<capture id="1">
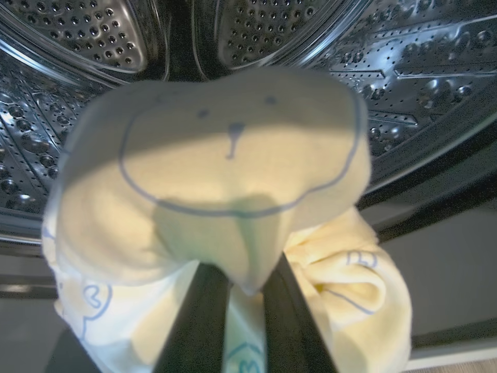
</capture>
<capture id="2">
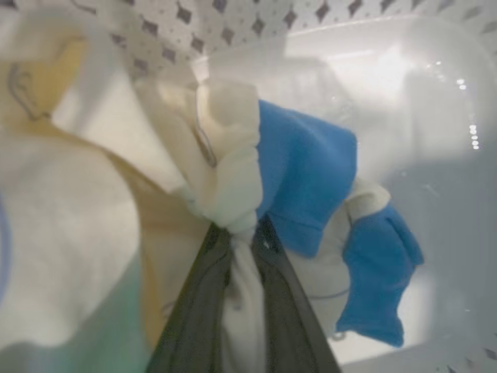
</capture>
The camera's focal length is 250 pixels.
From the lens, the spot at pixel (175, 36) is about 10.3 centimeters away.
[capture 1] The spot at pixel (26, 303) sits 12.3 centimeters from the camera.
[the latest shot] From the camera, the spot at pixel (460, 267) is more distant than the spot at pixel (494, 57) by 3.4 centimeters.
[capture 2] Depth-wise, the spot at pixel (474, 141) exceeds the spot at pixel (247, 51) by 2.2 centimeters.
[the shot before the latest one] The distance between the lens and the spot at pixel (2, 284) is 12.2 centimeters.
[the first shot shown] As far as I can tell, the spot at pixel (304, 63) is 28.6 centimeters from the camera.
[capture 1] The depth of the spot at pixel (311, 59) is 28.1 centimeters.
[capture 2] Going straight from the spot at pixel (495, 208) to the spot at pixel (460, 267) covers 4.1 centimeters.
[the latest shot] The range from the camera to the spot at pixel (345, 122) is 12.7 centimeters.
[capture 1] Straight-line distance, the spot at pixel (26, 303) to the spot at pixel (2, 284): 1.6 centimeters.
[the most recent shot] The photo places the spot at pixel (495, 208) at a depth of 14.5 centimeters.
